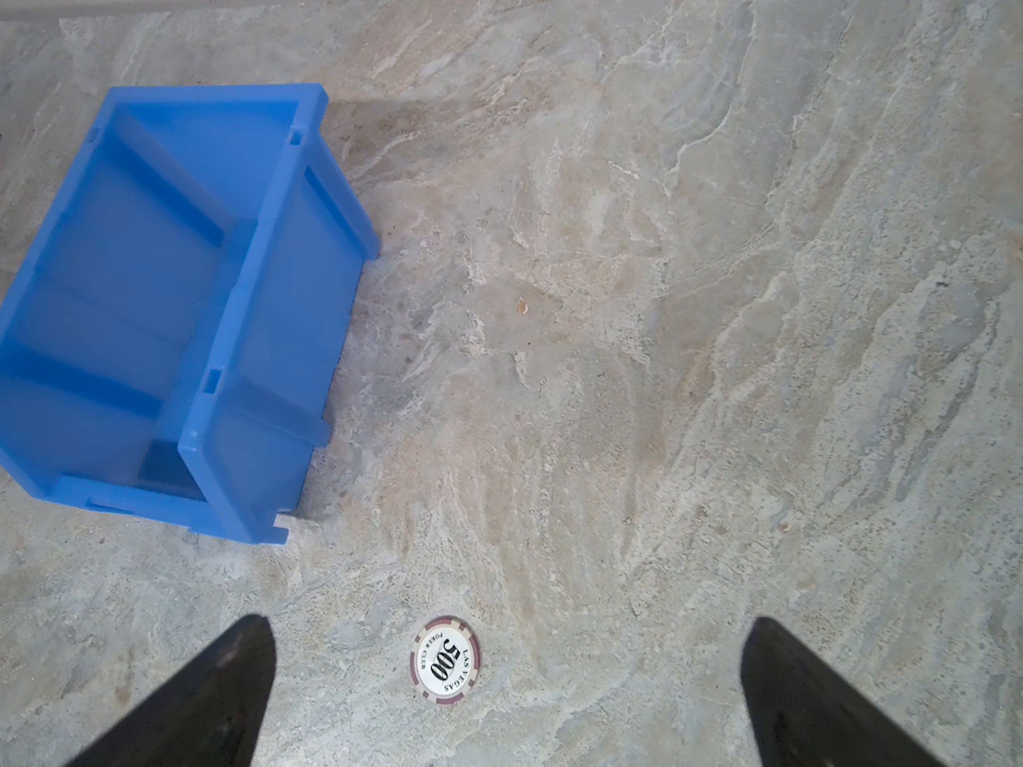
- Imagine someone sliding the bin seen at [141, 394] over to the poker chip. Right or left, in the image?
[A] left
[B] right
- B
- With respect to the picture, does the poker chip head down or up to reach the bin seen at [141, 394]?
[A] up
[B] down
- A
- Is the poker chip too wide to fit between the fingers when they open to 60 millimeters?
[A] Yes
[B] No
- B
